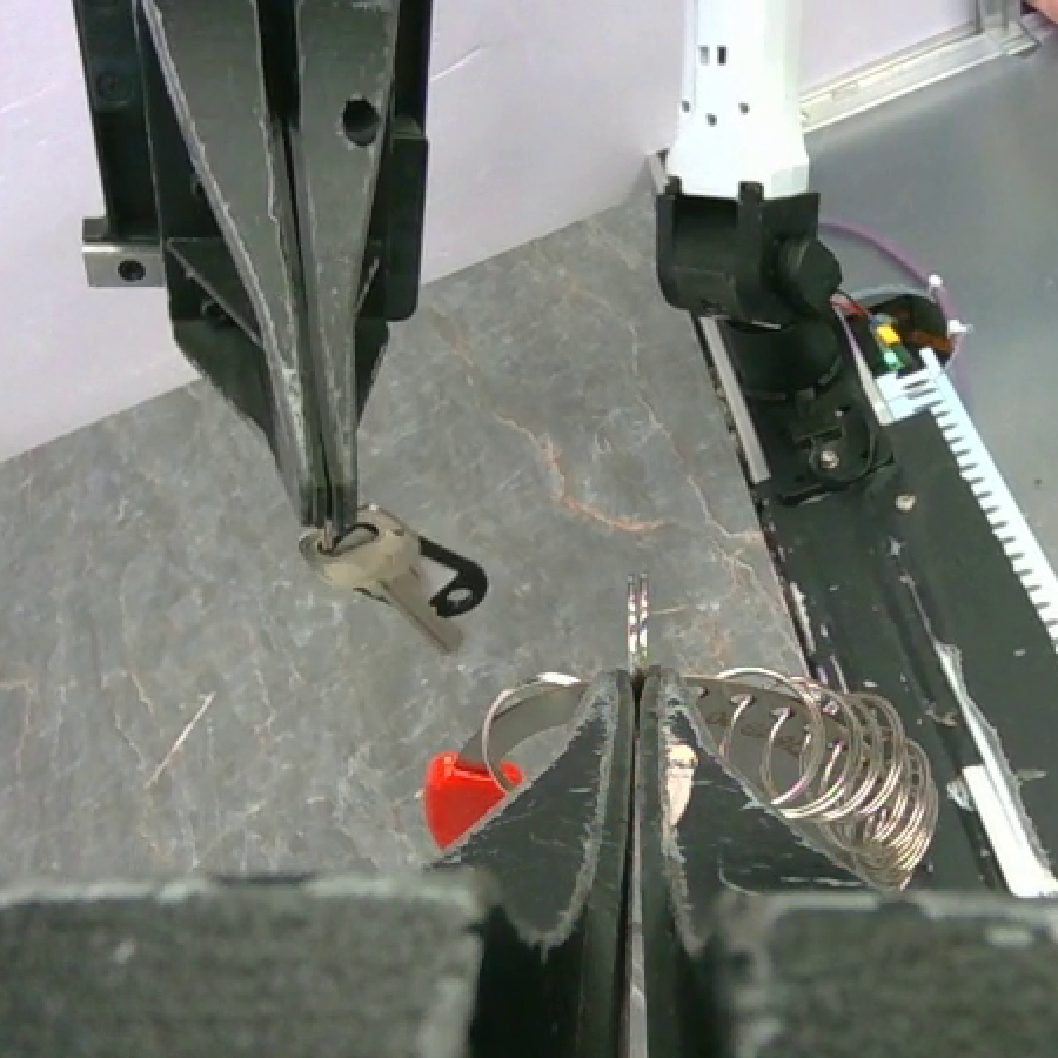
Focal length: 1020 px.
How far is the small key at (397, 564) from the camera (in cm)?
23.1
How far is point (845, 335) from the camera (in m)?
0.62
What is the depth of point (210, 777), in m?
0.61
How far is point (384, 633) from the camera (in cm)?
63.5
